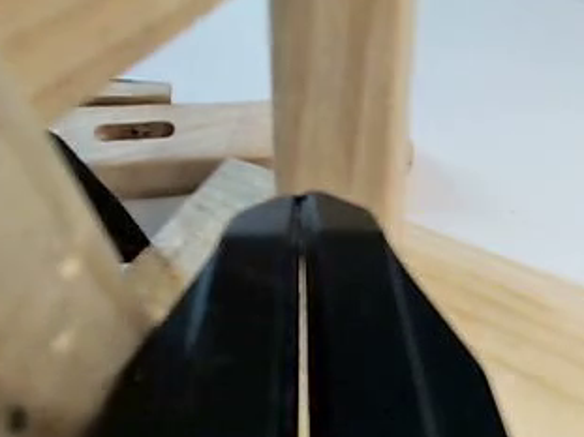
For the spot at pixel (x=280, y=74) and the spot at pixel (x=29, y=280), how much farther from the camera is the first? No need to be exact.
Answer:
My estimate is 7 centimeters.
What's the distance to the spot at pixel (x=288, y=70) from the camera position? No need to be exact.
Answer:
Roughly 13 centimeters from the viewpoint.
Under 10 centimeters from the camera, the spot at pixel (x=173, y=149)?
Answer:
no
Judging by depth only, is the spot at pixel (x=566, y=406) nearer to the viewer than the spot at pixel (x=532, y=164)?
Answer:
yes
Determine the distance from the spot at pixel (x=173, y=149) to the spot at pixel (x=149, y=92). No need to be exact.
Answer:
Roughly 4 centimeters in a straight line.
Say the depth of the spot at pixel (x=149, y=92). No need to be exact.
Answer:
23 centimeters from the camera.
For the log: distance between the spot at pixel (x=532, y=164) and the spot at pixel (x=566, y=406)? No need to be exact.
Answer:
It's about 14 centimeters.
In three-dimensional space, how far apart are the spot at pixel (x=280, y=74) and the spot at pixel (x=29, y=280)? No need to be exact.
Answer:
Looks like 9 centimeters.
